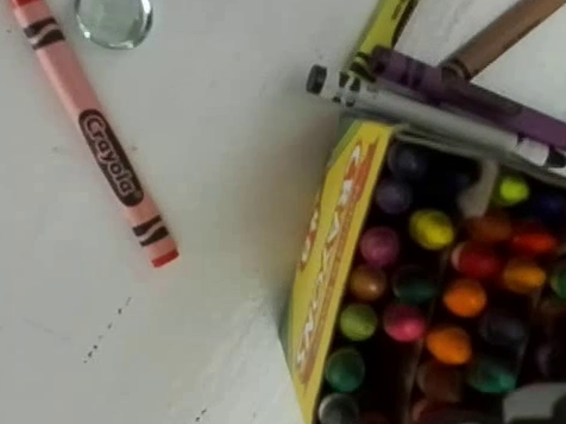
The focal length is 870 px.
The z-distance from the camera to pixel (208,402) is 28 centimeters.
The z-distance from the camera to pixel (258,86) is 26 centimeters.
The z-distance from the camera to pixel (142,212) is 26 centimeters.
